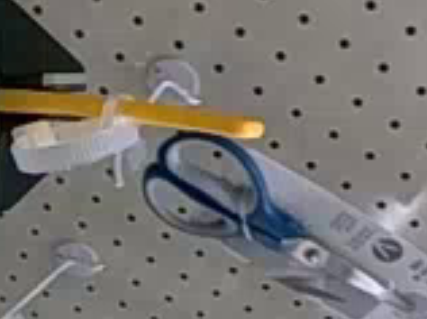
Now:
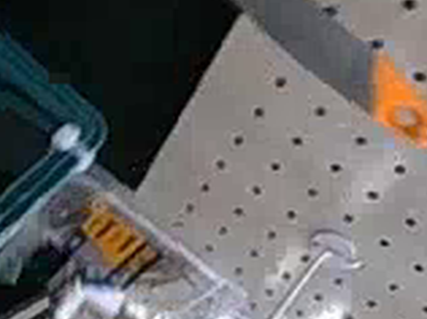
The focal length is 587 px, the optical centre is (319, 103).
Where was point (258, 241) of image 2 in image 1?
[13, 265]
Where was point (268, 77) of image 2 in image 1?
out of view
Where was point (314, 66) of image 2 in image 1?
out of view
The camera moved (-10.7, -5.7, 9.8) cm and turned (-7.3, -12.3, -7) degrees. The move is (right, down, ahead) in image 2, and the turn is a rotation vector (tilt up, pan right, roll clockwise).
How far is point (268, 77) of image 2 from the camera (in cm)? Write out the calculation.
Match in image 1: out of view, so can't triangulate
Depth by eye ≈ 34.2 cm
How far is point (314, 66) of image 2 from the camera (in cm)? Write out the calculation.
Match in image 1: out of view, so can't triangulate
Depth by eye ≈ 23.9 cm
